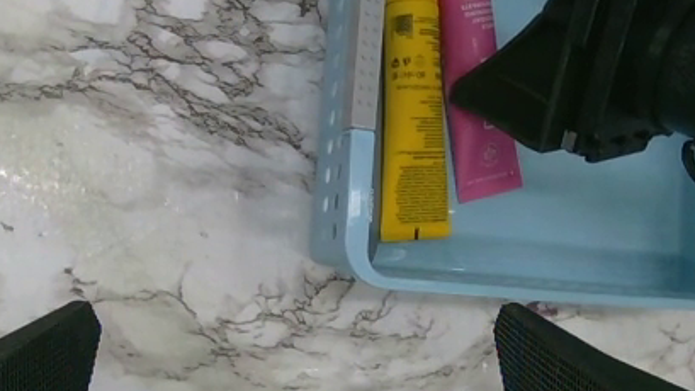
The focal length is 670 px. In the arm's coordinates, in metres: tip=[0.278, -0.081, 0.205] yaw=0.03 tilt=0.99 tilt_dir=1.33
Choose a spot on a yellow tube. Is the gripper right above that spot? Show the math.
Yellow tube: pixel (415, 175)
Spot straight below the gripper: (162, 297)
Gap right in the image ~ 0.129 m
Gap up in the image ~ 0.065 m
Image right, in the arm's axes = (cos(yaw), sin(yaw)) = (cos(0.03), sin(0.03)) = (1.000, 0.030)
Image up, in the arm's axes = (-sin(yaw), cos(yaw)) = (-0.030, 1.000)
Move = gap right * image right + gap up * image up = 0.129 * (1.000, 0.030) + 0.065 * (-0.030, 1.000) = (0.127, 0.069) m
Target = tip + move = (0.278, -0.081) + (0.127, 0.069) = (0.405, -0.012) m
Length of the move = sqrt(0.127**2 + 0.069**2) = 0.145 m
Lined up (within 0.02 m)? 0.145 >= 0.02, so no
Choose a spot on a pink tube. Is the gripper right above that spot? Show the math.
Pink tube: pixel (483, 153)
Spot straight below the gripper: (162, 297)
Gap right in the image ~ 0.175 m
Gap up in the image ~ 0.081 m
Image right, in the arm's axes = (cos(yaw), sin(yaw)) = (cos(0.03), sin(0.03)) = (1.000, 0.030)
Image up, in the arm's axes = (-sin(yaw), cos(yaw)) = (-0.030, 1.000)
Move = gap right * image right + gap up * image up = 0.175 * (1.000, 0.030) + 0.081 * (-0.030, 1.000) = (0.173, 0.086) m
Target = tip + move = (0.278, -0.081) + (0.173, 0.086) = (0.451, 0.005) m
Length of the move = sqrt(0.173**2 + 0.086**2) = 0.193 m
Lined up (within 0.02 m)? 0.193 >= 0.02, so no
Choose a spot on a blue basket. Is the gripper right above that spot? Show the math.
Blue basket: pixel (615, 233)
Spot straight below the gripper: (162, 297)
Gap right in the image ~ 0.288 m
Gap up in the image ~ 0.039 m
Image right, in the arm's axes = (cos(yaw), sin(yaw)) = (cos(0.03), sin(0.03)) = (1.000, 0.030)
Image up, in the arm's axes = (-sin(yaw), cos(yaw)) = (-0.030, 1.000)
Move = gap right * image right + gap up * image up = 0.288 * (1.000, 0.030) + 0.039 * (-0.030, 1.000) = (0.287, 0.048) m
Target = tip + move = (0.278, -0.081) + (0.287, 0.048) = (0.565, -0.033) m
Length of the move = sqrt(0.287**2 + 0.048**2) = 0.291 m
Lined up (within 0.02 m)? 0.291 >= 0.02, so no
